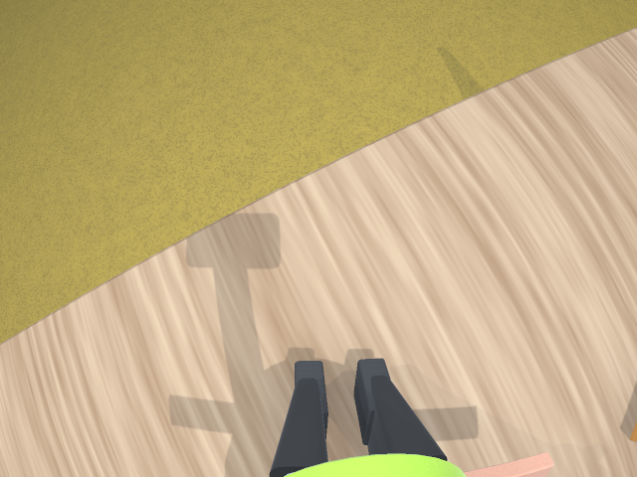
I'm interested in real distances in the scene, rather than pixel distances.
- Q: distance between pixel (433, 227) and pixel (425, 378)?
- 0.06 metres
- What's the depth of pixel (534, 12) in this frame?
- 1.37 metres
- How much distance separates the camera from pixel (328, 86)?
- 1.31 metres
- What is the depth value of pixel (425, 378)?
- 0.14 metres
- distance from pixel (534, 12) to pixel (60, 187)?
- 2.25 metres
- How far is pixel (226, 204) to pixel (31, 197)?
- 0.96 metres
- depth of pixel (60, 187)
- 1.32 metres
